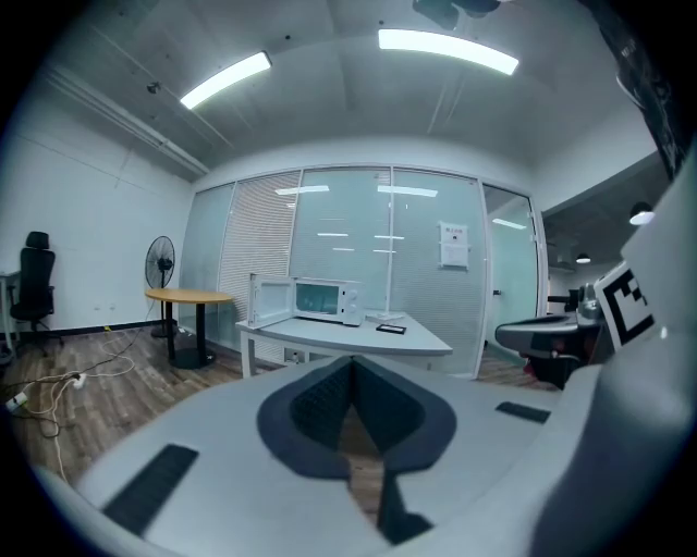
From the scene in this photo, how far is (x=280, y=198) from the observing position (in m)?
1.824

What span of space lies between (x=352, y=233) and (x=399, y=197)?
65.6cm

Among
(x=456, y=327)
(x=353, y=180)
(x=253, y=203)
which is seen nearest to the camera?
(x=456, y=327)

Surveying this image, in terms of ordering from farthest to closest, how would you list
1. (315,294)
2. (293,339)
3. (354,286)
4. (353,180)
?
1. (353,180)
2. (315,294)
3. (354,286)
4. (293,339)

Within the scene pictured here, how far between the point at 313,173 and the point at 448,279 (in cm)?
196.2

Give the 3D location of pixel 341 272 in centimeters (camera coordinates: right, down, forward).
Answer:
(-8.7, -5.1, 166.9)

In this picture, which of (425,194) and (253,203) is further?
(253,203)

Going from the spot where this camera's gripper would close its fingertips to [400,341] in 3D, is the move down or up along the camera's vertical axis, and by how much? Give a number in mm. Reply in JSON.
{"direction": "down", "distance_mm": 233}

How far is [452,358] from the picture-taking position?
147.5 cm

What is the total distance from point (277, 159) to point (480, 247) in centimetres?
279.0

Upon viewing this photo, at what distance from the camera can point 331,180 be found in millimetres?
1750

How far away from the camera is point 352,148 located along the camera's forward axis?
1.750m

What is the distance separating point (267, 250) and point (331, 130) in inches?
73.45

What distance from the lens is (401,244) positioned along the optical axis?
63.62 inches

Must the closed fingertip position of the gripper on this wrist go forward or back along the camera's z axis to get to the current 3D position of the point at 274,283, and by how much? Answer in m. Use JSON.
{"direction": "forward", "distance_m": 0.680}

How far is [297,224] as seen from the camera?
5.782 feet

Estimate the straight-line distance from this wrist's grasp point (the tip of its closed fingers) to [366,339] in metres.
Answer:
0.622

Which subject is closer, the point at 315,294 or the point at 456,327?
the point at 315,294

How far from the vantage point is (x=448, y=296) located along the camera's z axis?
5.024 ft

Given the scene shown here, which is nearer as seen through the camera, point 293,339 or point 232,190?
point 293,339

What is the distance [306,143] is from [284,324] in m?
2.340

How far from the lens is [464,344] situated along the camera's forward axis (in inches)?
57.98

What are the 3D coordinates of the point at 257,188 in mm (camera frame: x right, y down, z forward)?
(-1244, -1201, 1888)

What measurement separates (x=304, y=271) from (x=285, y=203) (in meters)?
0.874

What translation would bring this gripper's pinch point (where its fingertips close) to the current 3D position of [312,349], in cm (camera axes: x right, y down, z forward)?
(-16.8, 25.3, 54.3)

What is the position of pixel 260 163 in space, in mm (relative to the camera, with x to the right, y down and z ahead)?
(-1272, -1632, 1903)

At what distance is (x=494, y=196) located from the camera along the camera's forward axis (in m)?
1.667
